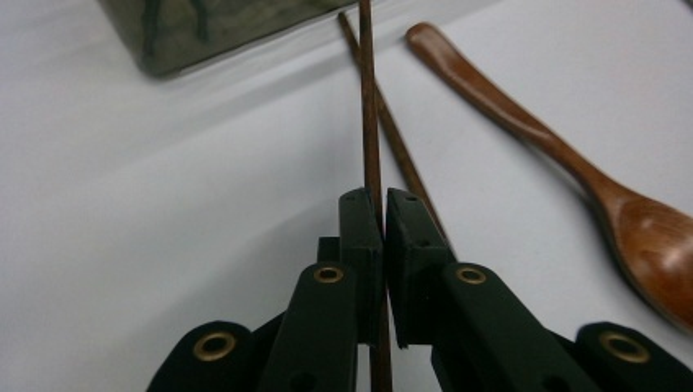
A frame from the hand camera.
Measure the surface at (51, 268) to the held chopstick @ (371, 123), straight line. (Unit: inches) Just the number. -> 5.0
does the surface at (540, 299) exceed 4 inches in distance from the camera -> yes
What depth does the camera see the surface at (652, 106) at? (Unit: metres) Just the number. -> 0.169
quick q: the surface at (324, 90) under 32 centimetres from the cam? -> yes
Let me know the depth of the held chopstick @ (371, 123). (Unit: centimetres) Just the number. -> 14.3
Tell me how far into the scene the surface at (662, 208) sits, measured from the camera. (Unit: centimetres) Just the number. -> 13.3
